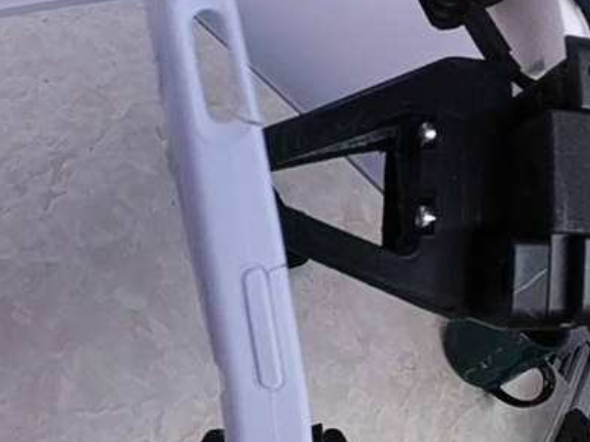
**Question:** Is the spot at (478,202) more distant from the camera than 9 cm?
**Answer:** yes

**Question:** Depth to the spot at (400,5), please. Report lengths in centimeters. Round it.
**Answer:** about 57 cm

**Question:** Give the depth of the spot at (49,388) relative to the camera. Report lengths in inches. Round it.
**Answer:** about 12 in

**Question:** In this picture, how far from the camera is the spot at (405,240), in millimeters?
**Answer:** about 134 mm

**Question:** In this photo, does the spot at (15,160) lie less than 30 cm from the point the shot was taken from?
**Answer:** no

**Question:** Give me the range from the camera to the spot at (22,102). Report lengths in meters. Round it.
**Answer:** about 0.44 m

